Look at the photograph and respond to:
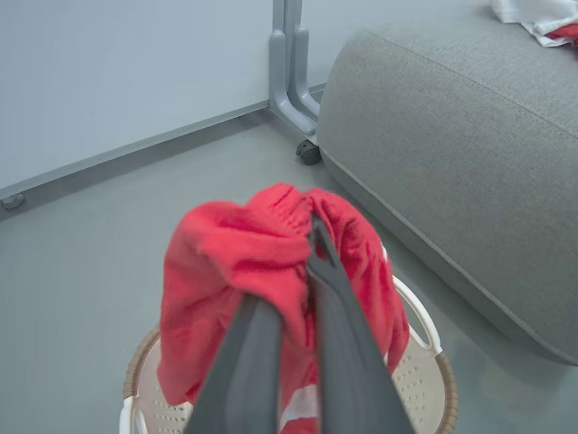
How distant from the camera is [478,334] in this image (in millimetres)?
457

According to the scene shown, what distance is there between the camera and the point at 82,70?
451mm

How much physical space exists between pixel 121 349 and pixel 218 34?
0.564 metres

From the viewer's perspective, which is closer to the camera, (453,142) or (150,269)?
(453,142)

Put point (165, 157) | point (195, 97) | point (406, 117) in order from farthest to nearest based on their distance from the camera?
point (165, 157) > point (195, 97) > point (406, 117)

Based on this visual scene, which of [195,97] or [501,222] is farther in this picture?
[195,97]

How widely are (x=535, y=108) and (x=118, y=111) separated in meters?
0.619

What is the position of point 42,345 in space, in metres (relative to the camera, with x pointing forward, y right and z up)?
(0.415, -0.355, -0.185)

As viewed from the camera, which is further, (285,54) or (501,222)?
(285,54)

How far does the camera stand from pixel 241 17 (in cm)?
55.4

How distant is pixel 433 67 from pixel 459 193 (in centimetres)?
16.1

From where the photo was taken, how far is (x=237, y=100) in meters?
0.674

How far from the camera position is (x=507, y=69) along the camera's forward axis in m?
0.323

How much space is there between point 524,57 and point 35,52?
0.646 m

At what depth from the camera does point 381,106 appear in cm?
40.8

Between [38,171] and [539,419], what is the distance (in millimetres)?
868

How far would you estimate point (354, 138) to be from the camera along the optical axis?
472mm

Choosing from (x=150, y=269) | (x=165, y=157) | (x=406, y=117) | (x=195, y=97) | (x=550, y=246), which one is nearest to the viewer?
(x=550, y=246)

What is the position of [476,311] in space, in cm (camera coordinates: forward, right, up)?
(48.1, 30.8, -15.5)

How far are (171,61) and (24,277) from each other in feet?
1.470

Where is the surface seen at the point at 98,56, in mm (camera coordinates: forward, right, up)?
(452, -303, 256)

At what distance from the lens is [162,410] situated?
0.931 feet

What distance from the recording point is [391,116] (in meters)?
0.399
